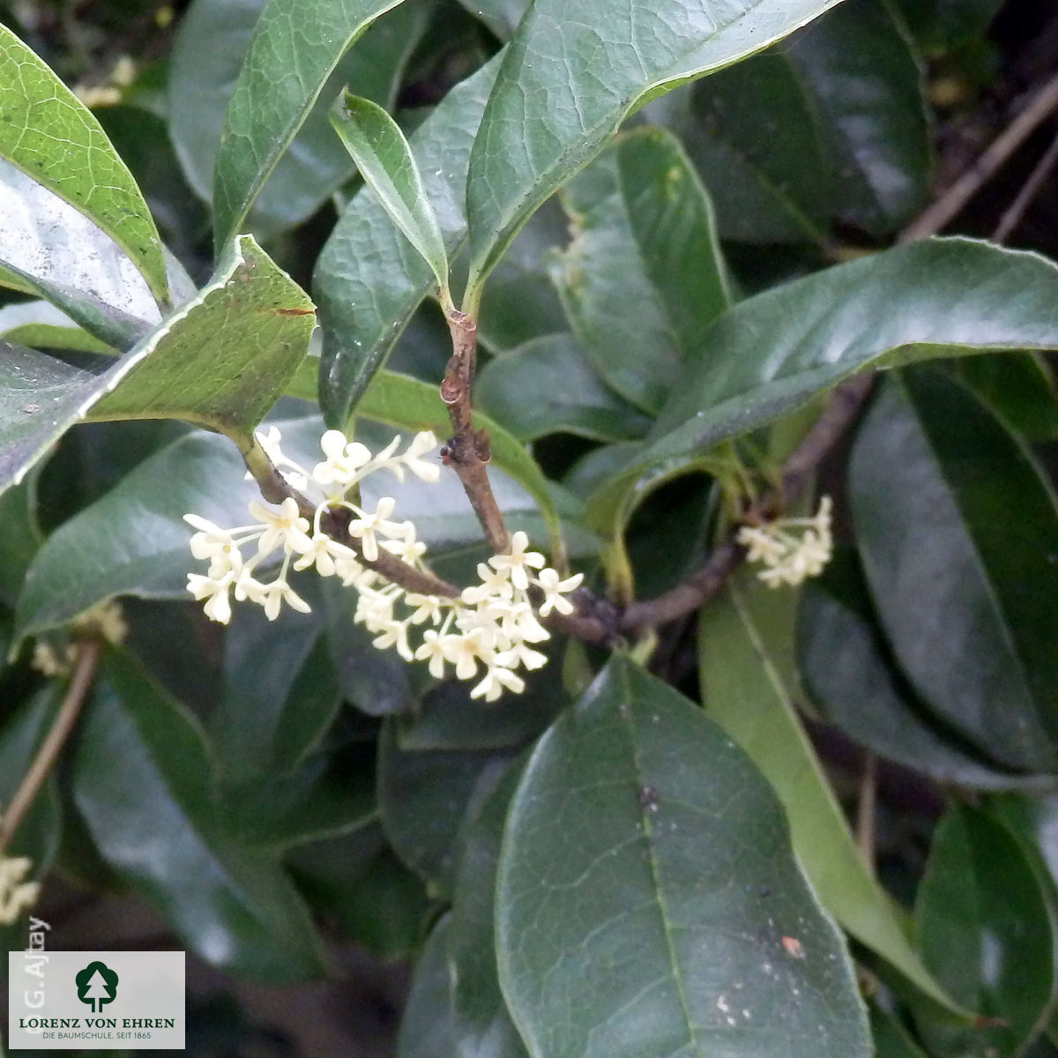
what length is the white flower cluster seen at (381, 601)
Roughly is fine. about 47 mm
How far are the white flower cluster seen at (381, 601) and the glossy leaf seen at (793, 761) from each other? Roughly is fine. about 82 mm
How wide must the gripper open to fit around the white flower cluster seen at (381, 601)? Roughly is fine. about 25 mm
